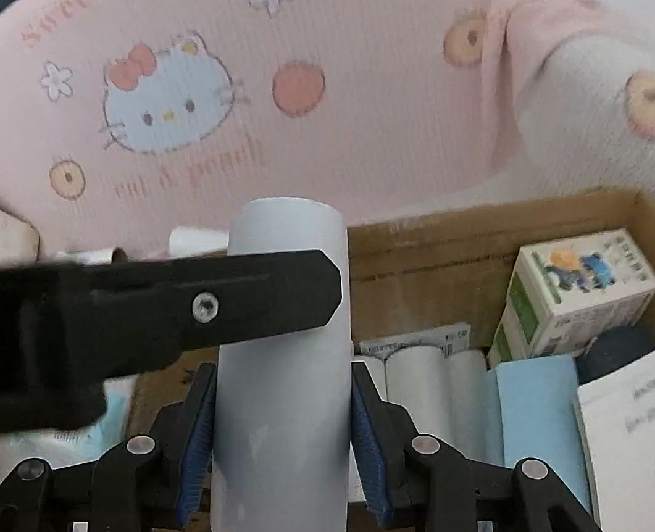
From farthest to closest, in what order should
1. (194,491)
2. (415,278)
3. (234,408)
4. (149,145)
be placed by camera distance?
1. (149,145)
2. (415,278)
3. (234,408)
4. (194,491)

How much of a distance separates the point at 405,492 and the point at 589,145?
0.264 m

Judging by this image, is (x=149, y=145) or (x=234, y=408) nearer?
(x=234, y=408)

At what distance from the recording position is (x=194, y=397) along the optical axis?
0.090m

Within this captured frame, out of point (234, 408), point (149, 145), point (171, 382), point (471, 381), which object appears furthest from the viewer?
point (149, 145)

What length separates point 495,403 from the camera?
0.552ft

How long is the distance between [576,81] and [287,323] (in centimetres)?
27.8

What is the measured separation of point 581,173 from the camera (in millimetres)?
235

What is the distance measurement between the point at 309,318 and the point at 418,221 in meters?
0.112

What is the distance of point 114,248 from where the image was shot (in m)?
0.435

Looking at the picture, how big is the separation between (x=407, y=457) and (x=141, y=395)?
4.82 inches

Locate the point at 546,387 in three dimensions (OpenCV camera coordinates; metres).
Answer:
(0.112, 0.059, 0.161)

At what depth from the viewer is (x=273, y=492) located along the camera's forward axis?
80 mm

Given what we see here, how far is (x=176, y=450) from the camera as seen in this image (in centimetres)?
7.0

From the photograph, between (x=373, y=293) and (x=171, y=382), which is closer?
(x=171, y=382)

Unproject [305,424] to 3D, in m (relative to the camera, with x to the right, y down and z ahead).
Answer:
(-0.005, 0.039, 0.087)

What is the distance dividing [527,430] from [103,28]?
20.96 inches

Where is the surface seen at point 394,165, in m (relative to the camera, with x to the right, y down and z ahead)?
(0.081, -0.118, 0.432)

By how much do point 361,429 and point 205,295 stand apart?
53 mm

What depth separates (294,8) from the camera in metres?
0.338

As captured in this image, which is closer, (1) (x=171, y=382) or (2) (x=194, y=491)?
(2) (x=194, y=491)

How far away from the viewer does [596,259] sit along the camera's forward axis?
16.7 cm

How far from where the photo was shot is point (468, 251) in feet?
0.624
